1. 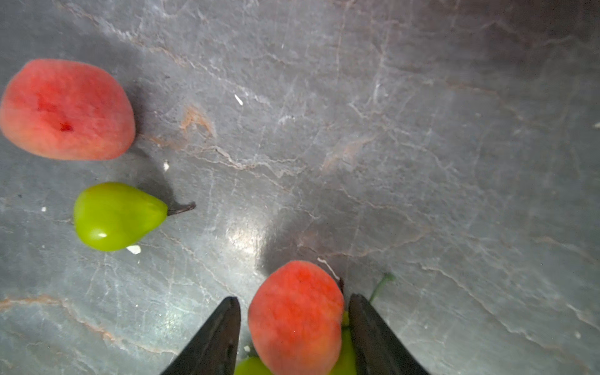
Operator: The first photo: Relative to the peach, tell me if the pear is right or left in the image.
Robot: left
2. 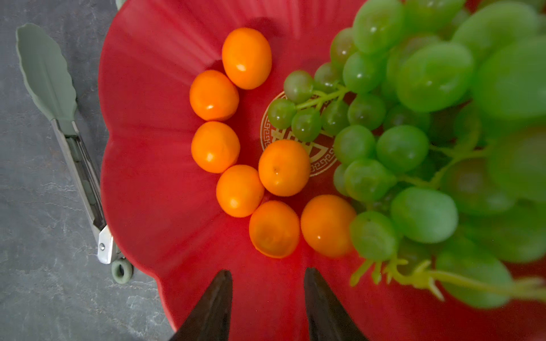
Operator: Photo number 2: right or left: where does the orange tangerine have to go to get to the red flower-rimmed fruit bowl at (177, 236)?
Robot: left
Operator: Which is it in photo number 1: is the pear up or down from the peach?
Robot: up
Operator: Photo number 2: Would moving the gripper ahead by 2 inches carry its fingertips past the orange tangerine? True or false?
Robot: true
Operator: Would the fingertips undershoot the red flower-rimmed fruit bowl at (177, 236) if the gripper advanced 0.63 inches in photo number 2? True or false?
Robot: true
